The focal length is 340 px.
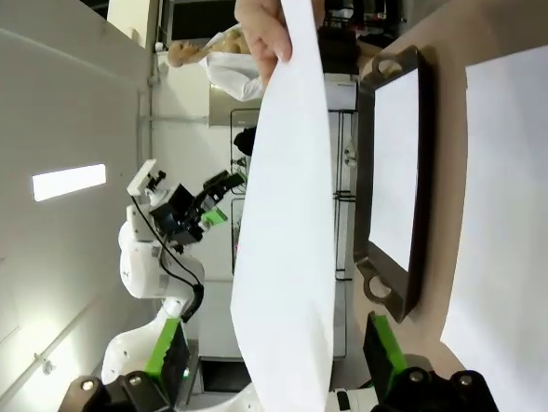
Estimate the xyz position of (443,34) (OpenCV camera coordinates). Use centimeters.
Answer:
(21.3, -21.9, 34.8)

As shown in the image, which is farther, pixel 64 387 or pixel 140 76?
pixel 140 76

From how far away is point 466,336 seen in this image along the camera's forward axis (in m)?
0.307

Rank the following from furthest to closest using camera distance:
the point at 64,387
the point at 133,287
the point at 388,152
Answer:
the point at 64,387 → the point at 133,287 → the point at 388,152

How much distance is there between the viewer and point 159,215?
22.46 inches

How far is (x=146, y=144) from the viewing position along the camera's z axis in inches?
165.32

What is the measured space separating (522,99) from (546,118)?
3.6 cm

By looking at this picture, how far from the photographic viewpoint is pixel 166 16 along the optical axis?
4269 millimetres

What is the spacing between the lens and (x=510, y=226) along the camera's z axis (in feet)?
0.826

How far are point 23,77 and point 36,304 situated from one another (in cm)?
160.8

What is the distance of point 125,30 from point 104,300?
3.407 metres

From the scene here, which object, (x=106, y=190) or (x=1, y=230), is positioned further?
(x=106, y=190)

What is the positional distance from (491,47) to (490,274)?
0.226 meters

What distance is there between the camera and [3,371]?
138.7 centimetres

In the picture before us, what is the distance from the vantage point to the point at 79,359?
2.334 metres

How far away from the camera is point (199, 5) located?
13.984 ft

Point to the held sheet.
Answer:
(284, 220)

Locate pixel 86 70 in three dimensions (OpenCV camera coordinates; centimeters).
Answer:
(-174.3, -128.9, 263.3)
